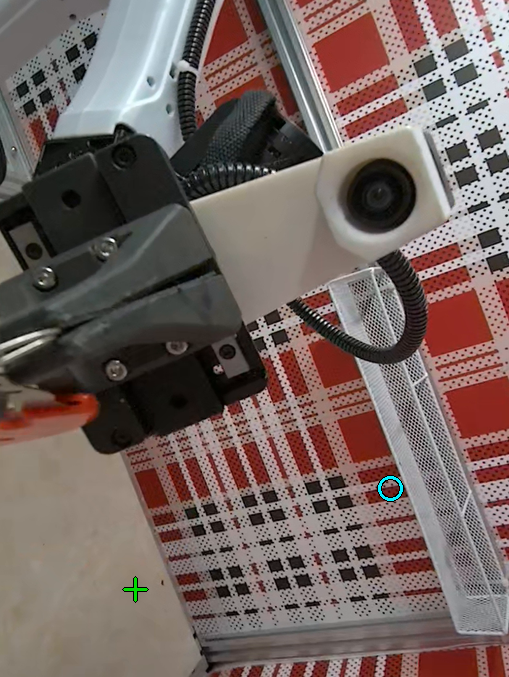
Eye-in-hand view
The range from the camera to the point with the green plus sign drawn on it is 65.6 centimetres.
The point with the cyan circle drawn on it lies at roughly 68.3 centimetres from the camera.
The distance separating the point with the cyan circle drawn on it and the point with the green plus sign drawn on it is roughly 36.8 centimetres.
